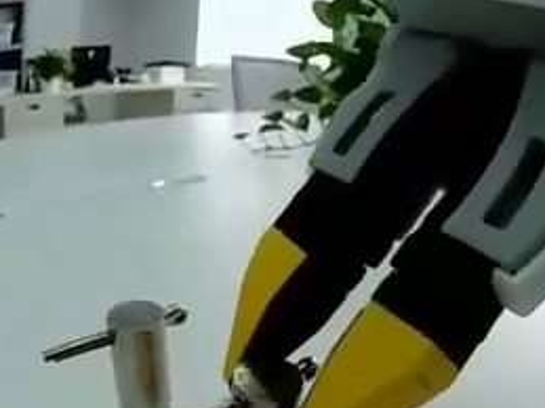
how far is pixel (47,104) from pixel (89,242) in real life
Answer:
259.6 centimeters.
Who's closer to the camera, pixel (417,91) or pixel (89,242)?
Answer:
Pixel (417,91).
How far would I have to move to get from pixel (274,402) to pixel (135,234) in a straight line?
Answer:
29.0 centimeters.
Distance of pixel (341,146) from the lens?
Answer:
13.5 centimeters.
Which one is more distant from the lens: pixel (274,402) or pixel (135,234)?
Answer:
Pixel (135,234).
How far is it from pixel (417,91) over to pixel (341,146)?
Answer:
2.9 centimeters.
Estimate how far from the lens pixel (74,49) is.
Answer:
331.4 centimeters.
